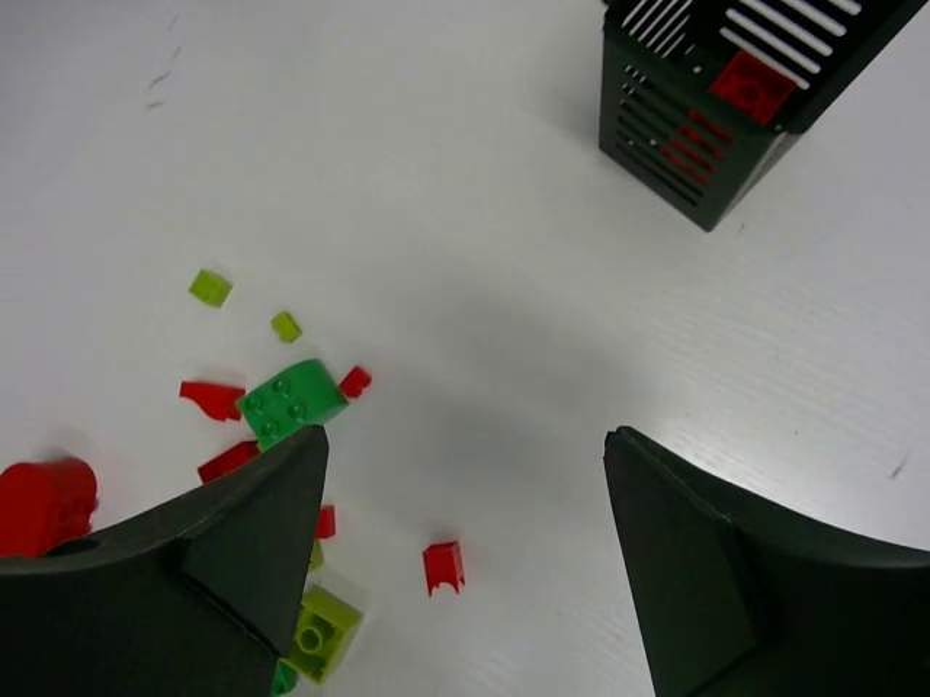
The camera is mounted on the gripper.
Which direction should the green brick at [301, 395] be nudged, right or left, to bring it sideways toward the red lego at [441, 558] in the picture?
=> right
To protect a centred gripper from the green brick at [301, 395], on which side should a bumper pad go, left or right?
=> left
